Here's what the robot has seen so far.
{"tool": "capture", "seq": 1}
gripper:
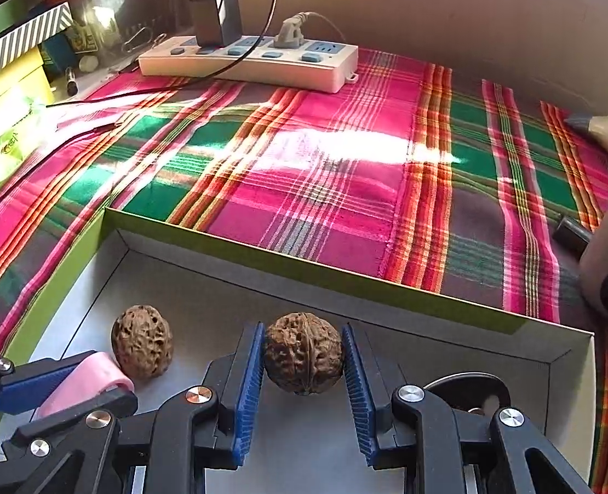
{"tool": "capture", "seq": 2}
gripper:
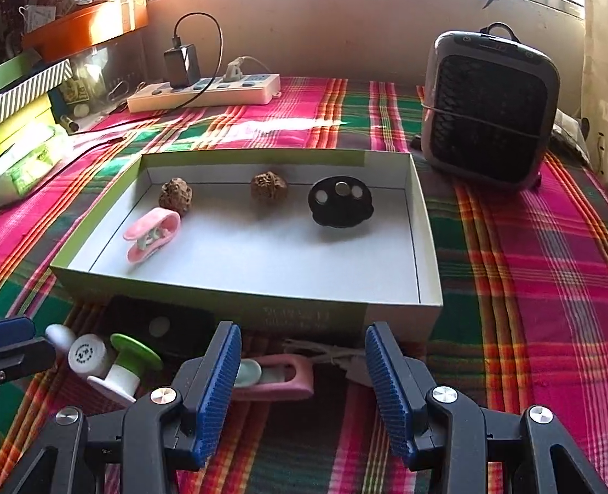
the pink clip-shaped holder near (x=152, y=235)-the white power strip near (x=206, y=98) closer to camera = the pink clip-shaped holder
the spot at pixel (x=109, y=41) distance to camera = 18.8 inches
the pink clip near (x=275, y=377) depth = 5.8 inches
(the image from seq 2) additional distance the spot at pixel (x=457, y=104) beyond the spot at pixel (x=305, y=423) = 3.6 inches
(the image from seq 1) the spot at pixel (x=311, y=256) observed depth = 6.8 inches
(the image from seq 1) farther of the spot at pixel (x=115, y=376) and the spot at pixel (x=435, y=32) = the spot at pixel (x=435, y=32)
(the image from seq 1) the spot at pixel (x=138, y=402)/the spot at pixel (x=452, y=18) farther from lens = the spot at pixel (x=452, y=18)
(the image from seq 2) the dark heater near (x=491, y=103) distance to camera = 8.7 inches
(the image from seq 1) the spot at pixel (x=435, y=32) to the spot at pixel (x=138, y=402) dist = 18.9 inches
